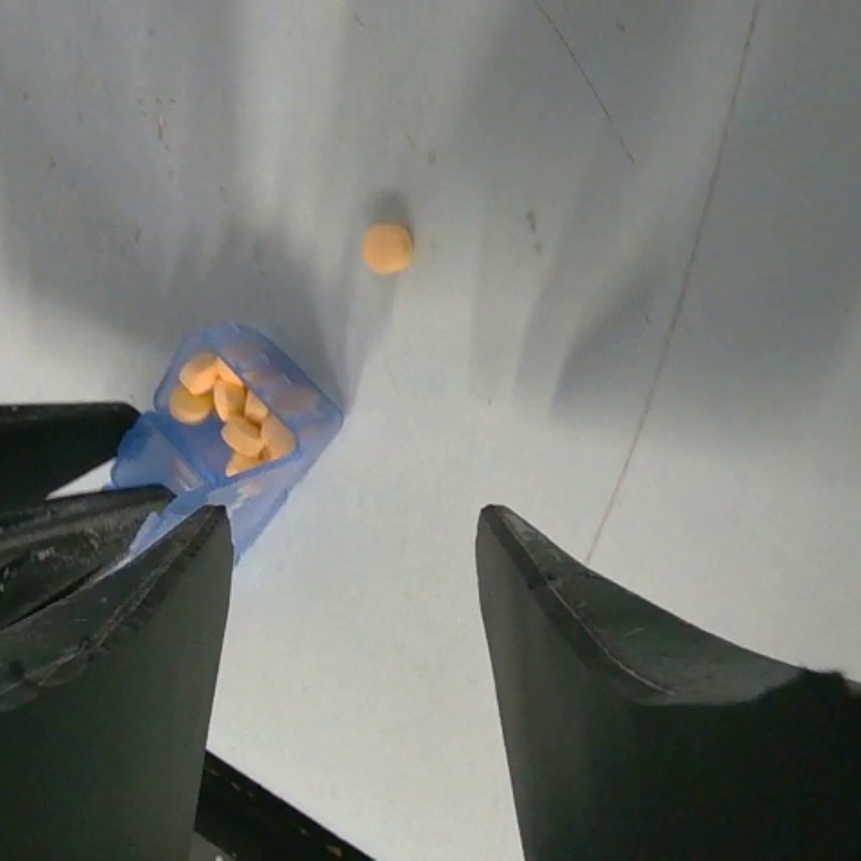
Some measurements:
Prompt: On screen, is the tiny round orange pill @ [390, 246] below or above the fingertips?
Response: above

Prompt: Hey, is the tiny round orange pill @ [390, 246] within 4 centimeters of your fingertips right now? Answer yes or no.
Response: no

